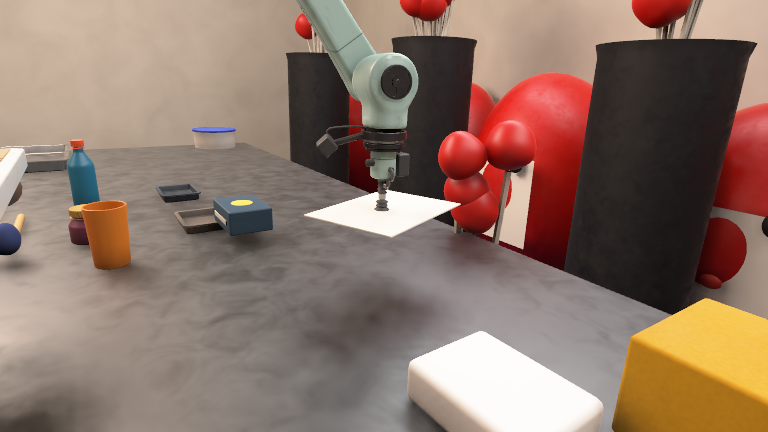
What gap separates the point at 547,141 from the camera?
2.050m

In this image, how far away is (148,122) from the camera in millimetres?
3989

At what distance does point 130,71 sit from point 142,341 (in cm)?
398.2

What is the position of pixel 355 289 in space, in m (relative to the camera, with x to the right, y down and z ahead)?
(-0.047, 0.122, 0.744)

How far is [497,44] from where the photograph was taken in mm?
3024

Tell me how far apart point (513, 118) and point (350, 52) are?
1644 millimetres

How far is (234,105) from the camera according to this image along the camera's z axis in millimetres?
4358

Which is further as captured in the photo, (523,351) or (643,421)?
(523,351)

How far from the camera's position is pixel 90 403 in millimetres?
468

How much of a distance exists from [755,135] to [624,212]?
543 millimetres

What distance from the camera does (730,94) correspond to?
135.8cm

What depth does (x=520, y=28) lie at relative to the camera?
285.4 cm

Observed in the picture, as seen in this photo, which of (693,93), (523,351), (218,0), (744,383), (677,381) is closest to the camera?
(744,383)

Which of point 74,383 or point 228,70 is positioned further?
point 228,70

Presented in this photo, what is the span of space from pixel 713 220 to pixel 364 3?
12.038 ft

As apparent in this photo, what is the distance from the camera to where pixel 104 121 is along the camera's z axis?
3.806m

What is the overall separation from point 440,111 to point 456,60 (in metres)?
0.262

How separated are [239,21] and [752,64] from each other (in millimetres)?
3893

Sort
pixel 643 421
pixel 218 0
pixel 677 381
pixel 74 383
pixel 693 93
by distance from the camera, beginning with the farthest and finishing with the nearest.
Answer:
pixel 218 0, pixel 693 93, pixel 74 383, pixel 643 421, pixel 677 381

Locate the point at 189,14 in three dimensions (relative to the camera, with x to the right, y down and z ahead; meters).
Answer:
(-1.718, -1.780, 3.952)

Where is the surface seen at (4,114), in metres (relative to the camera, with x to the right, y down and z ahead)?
(-2.917, -0.780, 3.439)

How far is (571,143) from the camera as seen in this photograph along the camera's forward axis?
204.0 cm

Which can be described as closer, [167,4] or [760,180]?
[760,180]
